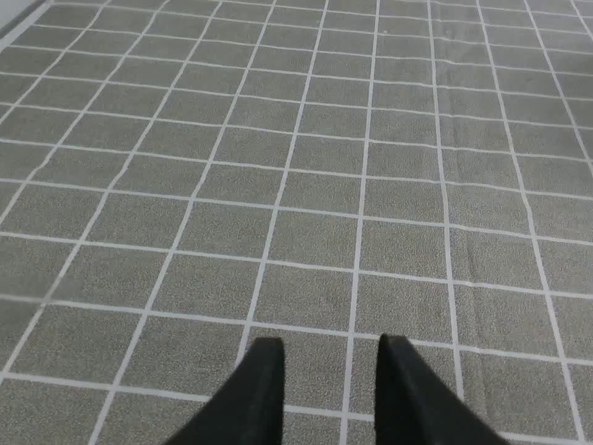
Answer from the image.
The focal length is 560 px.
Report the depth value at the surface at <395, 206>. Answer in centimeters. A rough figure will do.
33 cm.
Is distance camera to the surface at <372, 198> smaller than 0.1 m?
No.
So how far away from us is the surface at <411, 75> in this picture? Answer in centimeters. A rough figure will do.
44 cm.
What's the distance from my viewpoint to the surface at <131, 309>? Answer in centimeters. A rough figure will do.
27 cm.
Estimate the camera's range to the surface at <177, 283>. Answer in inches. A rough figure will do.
11 in.
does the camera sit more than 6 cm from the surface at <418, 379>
Yes.
